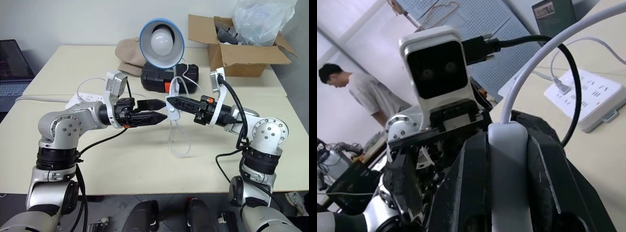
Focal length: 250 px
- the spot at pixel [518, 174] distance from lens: 8.3 centimetres
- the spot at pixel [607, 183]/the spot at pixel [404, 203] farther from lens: the spot at pixel [607, 183]
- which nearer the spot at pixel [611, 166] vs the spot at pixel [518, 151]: the spot at pixel [518, 151]
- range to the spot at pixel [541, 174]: 6.9 centimetres
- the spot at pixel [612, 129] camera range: 33.6 centimetres
